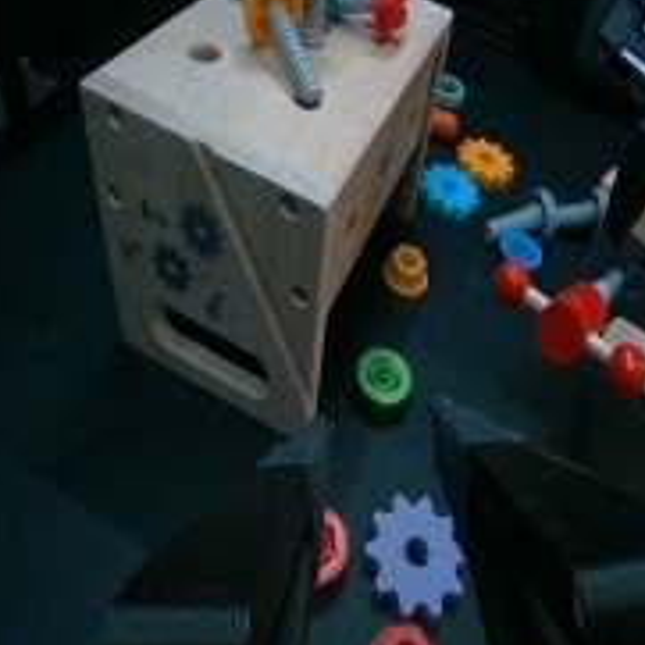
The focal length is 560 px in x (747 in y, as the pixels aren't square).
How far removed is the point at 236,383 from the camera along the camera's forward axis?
29.2cm

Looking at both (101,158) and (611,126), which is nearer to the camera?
(101,158)

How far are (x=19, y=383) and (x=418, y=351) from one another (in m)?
0.215

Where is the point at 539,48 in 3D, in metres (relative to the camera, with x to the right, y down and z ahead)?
(0.222, -0.211, 0.558)

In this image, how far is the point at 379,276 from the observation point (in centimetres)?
36.5

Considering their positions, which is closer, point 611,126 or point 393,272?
point 393,272

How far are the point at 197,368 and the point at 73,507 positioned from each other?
7.6 cm

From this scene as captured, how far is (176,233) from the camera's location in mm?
255

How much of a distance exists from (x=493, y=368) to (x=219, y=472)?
16.6cm

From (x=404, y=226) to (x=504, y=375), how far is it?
0.113 m

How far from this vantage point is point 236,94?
0.253 metres

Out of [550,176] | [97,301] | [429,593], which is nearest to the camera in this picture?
[429,593]

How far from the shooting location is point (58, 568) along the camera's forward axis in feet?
0.808

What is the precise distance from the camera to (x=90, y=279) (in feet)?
1.122

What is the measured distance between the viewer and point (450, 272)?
376 millimetres

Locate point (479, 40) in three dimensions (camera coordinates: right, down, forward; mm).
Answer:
(168, -226, 590)

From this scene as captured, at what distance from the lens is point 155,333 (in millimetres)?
300

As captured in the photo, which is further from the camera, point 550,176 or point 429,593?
point 550,176

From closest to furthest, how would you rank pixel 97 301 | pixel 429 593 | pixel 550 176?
pixel 429 593 → pixel 97 301 → pixel 550 176

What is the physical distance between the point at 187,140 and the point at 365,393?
0.443ft

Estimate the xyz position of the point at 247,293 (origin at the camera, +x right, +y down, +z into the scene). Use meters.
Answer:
(-0.033, -0.009, 0.252)

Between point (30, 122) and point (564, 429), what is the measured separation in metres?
0.385

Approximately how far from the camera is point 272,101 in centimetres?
25.2
